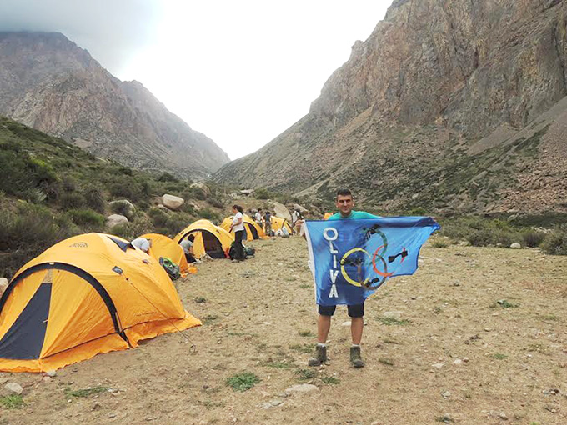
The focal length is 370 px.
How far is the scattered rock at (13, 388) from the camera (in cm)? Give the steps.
Opposite edges: (4, 386), (23, 389)
Physical span ≈ 22.3 cm
Apparent span = √((23 - 4)² + (389 - 386)²) = 19 px
Distance = focal length · physical span / apparent span = 370 · 22.3 / 19 = 434.3 cm
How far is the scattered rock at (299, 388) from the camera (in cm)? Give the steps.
Opposite edges: (285, 389), (318, 388)
Physical span ≈ 37.4 cm
Apparent span = √((318 - 285)² + (389 - 388)²) = 33 px
Distance = focal length · physical span / apparent span = 370 · 37.4 / 33 = 419.3 cm
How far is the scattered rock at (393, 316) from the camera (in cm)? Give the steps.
Opposite edges: (383, 315), (400, 315)
Physical span ≈ 33.2 cm
Apparent span = 400 - 383 = 17 px
Distance = focal length · physical span / apparent span = 370 · 33.2 / 17 = 722.6 cm
